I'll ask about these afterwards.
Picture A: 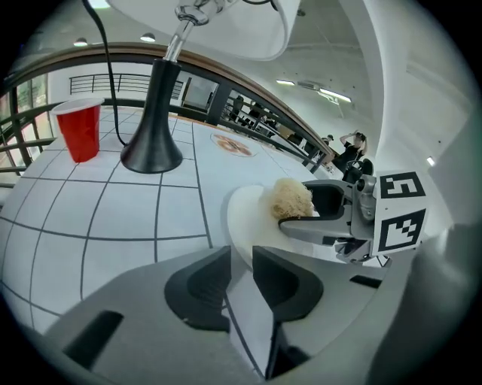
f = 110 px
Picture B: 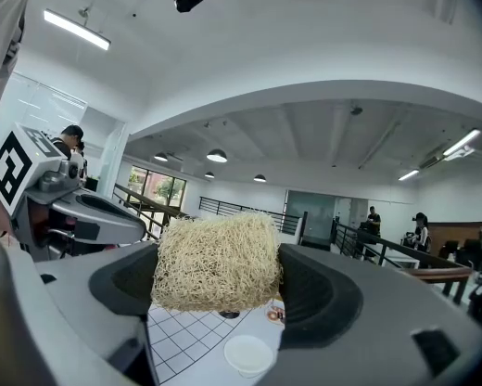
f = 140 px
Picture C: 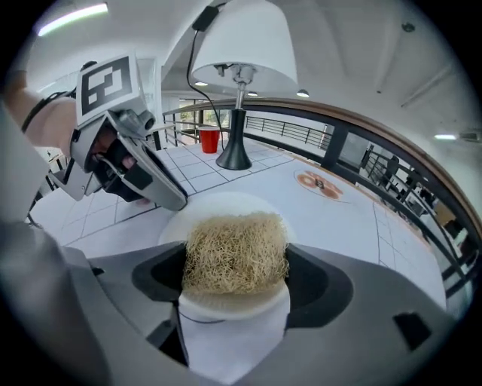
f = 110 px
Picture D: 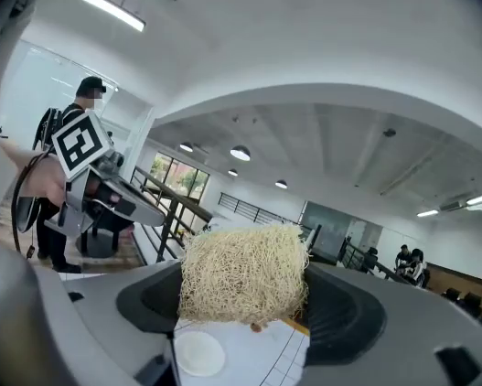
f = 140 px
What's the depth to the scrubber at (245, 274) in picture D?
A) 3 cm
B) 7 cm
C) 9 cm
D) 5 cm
B)
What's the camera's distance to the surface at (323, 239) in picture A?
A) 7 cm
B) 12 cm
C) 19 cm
B)
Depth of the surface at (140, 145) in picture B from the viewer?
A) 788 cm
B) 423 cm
B)
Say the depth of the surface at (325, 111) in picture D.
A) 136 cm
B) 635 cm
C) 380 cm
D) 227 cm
D)
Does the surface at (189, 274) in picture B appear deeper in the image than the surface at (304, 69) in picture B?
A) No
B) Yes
A)
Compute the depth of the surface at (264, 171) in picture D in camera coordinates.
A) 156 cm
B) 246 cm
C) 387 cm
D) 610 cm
D)
